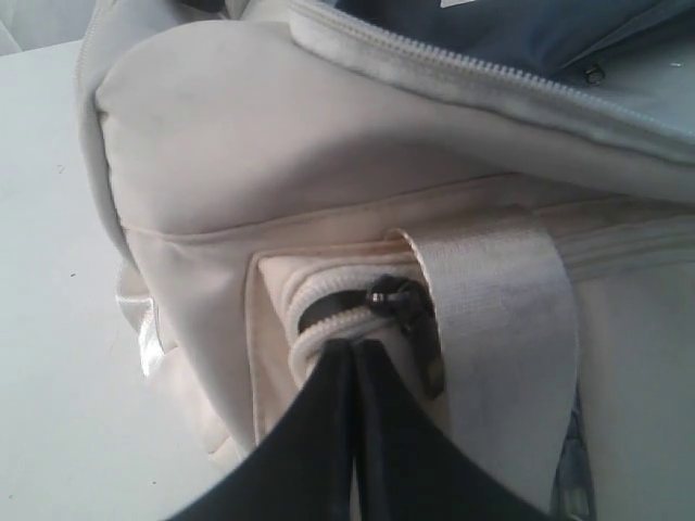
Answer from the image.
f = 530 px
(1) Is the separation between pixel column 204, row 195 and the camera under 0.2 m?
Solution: yes
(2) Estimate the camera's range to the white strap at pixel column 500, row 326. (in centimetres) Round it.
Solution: about 11 cm
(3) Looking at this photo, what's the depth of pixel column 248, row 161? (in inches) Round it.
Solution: about 5 in
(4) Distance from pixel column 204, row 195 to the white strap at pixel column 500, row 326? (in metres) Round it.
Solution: about 0.07 m
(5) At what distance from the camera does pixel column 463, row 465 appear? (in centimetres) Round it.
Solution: about 7 cm
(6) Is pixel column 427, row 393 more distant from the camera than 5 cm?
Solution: yes
